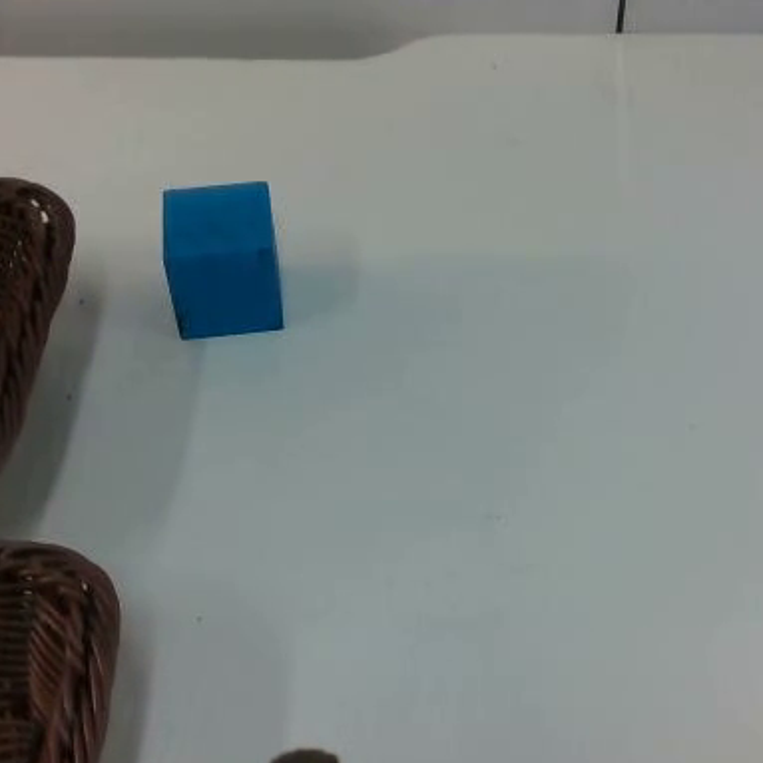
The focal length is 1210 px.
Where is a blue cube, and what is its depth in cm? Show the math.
Pixel: (220, 228)
Edges: (212, 185), (228, 334)
Apparent size = sqrt((228 - 212)^2 + (334 - 185)^2) = 150 px
Actual size: about 6.8 cm
Depth = focal length * actual size / apparent size = 1210 * 6.8 / 150 = 54.9 cm
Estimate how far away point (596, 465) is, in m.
0.512
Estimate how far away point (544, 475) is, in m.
0.509
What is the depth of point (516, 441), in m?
0.523
